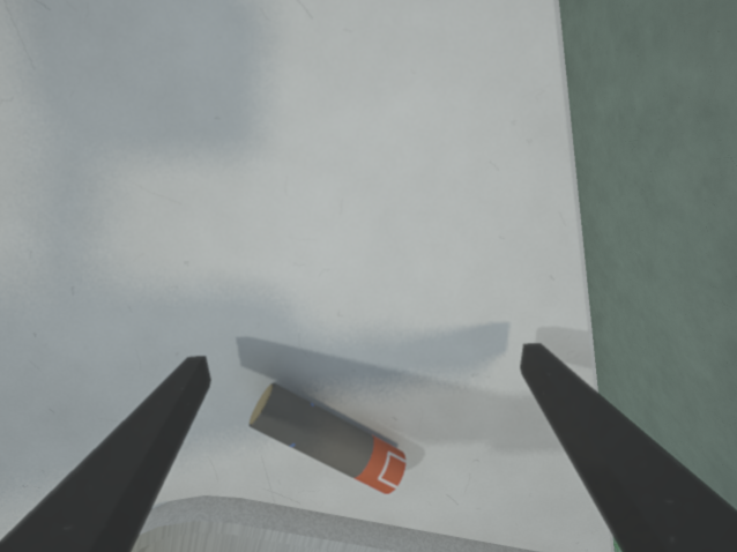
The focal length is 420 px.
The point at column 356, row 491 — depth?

153 millimetres

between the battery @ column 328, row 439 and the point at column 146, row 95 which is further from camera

the battery @ column 328, row 439

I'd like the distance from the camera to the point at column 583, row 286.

123 millimetres

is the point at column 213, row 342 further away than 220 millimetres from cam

no

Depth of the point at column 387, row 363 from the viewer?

132 millimetres

